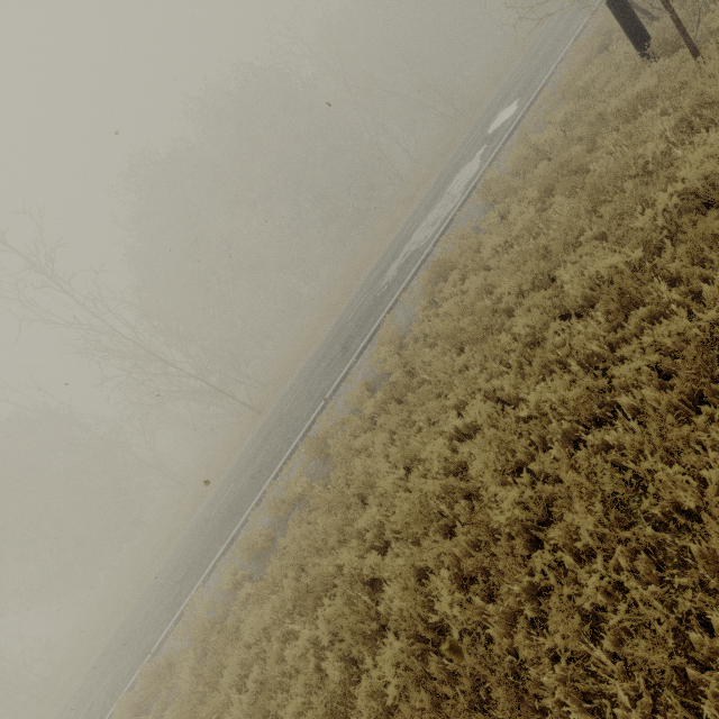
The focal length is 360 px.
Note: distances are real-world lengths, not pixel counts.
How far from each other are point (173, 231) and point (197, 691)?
1237 inches

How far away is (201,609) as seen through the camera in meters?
9.52

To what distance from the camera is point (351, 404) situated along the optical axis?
34.3 ft

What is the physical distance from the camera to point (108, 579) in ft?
98.3

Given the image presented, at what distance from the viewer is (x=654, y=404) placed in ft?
11.5

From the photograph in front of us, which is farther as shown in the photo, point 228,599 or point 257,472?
point 257,472

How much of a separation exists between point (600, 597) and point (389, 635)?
7.78ft

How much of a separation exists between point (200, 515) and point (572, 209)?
18342 mm

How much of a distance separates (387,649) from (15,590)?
30.4 m

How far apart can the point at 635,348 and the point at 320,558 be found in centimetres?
608

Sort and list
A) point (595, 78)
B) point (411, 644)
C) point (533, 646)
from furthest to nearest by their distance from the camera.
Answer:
point (595, 78), point (411, 644), point (533, 646)

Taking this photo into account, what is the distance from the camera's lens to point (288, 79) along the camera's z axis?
29.7m

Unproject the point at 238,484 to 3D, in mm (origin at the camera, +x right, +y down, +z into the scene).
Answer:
(-4798, 4976, 14281)

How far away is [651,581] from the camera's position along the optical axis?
2914mm

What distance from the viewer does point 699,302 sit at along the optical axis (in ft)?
13.1

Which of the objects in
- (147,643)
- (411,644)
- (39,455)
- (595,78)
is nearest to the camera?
(411,644)

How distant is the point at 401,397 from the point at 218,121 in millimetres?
29816

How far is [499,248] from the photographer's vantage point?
814 cm

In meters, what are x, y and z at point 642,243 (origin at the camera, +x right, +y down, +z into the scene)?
(3.77, -1.55, 4.80)

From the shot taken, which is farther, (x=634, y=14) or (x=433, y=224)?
(x=433, y=224)

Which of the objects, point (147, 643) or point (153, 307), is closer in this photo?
point (147, 643)
